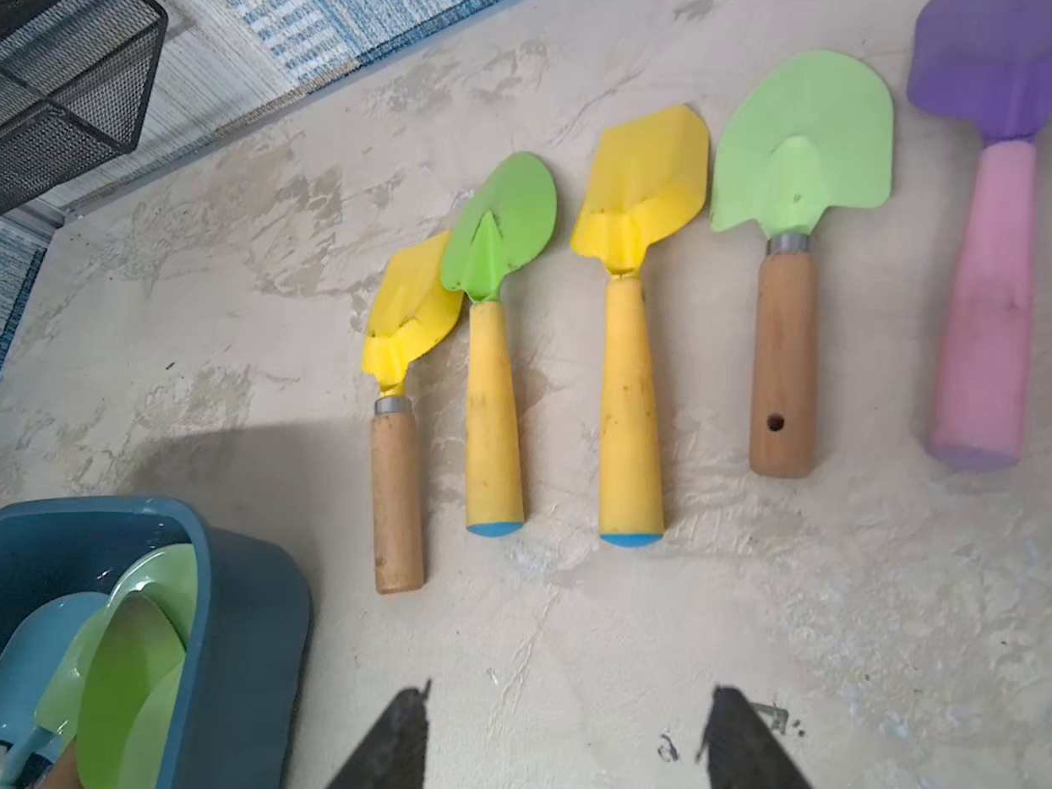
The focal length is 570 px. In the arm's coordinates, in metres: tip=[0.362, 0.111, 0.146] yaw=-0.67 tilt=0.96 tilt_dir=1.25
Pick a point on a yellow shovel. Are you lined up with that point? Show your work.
Yellow shovel: pixel (647, 180)
Spot straight below the gripper: (733, 704)
Gap right in the picture: about -0.010 m
Gap up in the picture: about 0.198 m
Picture right, in the arm's axes = (cos(yaw), sin(yaw)) = (cos(-0.67), sin(-0.67)) = (0.784, -0.621)
Picture up, in the arm's axes = (-sin(yaw), cos(yaw)) = (0.621, 0.784)
Move = gap right * picture right + gap up * picture up = -0.010 * (0.784, -0.621) + 0.198 * (0.621, 0.784) = (0.115, 0.161) m
New position = tip + move = (0.362, 0.111) + (0.115, 0.161) = (0.477, 0.272) m
Distance to move = sqrt(0.115^2 + 0.161^2) = 0.198 m
Lined up (within 0.02 m)? 0.198 >= 0.02, so no
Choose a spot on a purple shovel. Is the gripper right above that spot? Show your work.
Purple shovel: pixel (1025, 46)
Spot straight below the gripper: (733, 704)
Gap right in the picture: about 0.130 m
Gap up in the picture: about 0.200 m
Picture right, in the arm's axes = (cos(yaw), sin(yaw)) = (cos(-0.67), sin(-0.67)) = (0.784, -0.621)
Picture up, in the arm's axes = (-sin(yaw), cos(yaw)) = (0.621, 0.784)
Move = gap right * picture right + gap up * picture up = 0.130 * (0.784, -0.621) + 0.200 * (0.621, 0.784) = (0.226, 0.076) m
New position = tip + move = (0.362, 0.111) + (0.226, 0.076) = (0.588, 0.187) m
Distance to move = sqrt(0.226^2 + 0.076^2) = 0.238 m
Lined up (within 0.02 m)? 0.238 >= 0.02, so no
